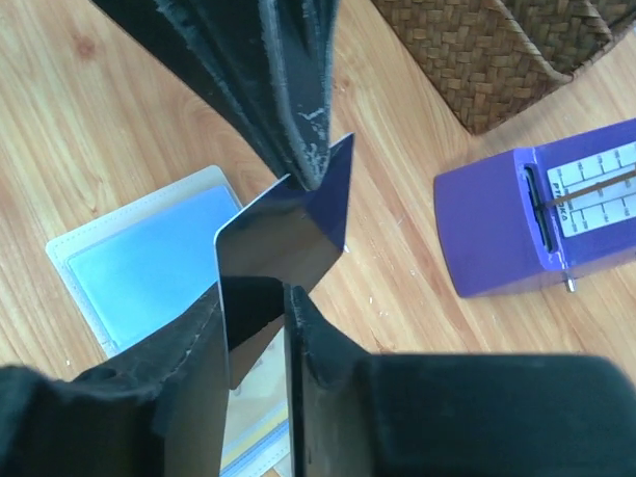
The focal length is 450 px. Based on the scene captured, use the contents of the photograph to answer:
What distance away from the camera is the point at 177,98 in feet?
0.877

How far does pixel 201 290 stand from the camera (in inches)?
9.30

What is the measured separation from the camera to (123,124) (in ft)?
0.812

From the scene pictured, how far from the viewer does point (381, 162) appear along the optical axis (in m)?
0.327

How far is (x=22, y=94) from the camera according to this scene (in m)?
0.226

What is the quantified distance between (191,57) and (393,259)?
8.98 inches

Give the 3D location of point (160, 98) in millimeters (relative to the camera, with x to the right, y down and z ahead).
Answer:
(-96, -85, 262)

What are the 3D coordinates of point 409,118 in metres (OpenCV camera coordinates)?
(0.070, -0.092, 0.351)

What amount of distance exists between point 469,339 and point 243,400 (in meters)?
0.170

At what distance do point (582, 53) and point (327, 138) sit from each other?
1.113ft

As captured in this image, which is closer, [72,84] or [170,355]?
[170,355]

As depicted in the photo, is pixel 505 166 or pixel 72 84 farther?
pixel 505 166

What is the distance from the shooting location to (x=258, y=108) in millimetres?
111

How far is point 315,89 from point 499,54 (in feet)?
0.819

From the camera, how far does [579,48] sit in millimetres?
374

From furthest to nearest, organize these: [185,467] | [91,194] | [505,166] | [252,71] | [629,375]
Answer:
[629,375], [505,166], [91,194], [252,71], [185,467]

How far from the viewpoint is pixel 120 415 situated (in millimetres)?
44

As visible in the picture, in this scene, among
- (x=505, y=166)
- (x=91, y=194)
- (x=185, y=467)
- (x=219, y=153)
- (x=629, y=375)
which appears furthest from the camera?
(x=629, y=375)

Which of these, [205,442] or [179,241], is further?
[179,241]

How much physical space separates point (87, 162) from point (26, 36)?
82mm

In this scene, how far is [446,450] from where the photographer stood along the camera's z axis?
3.1 cm

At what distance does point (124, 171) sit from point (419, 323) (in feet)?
0.686

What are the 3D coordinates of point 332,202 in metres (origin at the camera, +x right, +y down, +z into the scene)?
(0.005, -0.013, 0.165)
